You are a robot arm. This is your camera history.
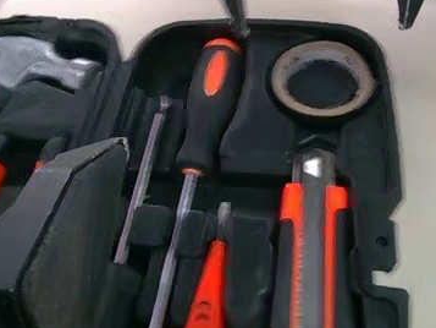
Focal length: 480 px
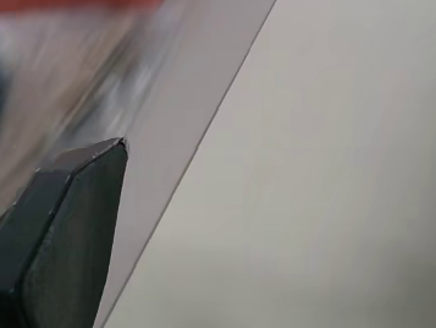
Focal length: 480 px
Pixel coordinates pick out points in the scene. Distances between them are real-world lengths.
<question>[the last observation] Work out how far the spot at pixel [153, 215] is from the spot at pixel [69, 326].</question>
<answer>0.145 meters</answer>
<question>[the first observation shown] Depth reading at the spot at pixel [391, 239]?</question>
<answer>0.193 meters</answer>
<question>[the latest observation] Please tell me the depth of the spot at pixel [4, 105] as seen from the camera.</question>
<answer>0.287 meters</answer>
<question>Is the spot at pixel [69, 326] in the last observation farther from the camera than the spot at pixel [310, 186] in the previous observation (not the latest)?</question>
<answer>no</answer>
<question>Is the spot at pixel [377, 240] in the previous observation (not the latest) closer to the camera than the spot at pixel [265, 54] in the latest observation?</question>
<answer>yes</answer>
